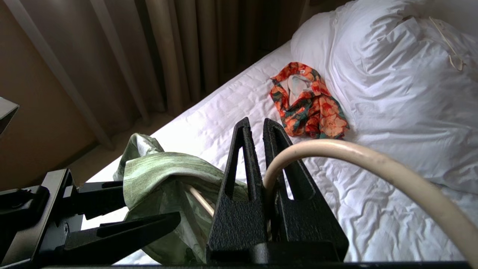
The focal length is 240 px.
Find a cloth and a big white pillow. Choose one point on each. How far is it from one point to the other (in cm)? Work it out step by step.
Cloth: at (312, 117), depth ≈ 93.5 cm
Big white pillow: at (405, 95), depth ≈ 79.8 cm
Offset across the image ≈ 28.1 cm
Depth offset = 93.5 - 79.8 = 13.7 cm
Total distance = √(offset across the image² + depth offset²) = √(28.1² + 13.7²) = 31.3 cm
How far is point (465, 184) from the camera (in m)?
0.808
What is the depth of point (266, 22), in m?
2.025
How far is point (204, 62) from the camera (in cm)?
179.5
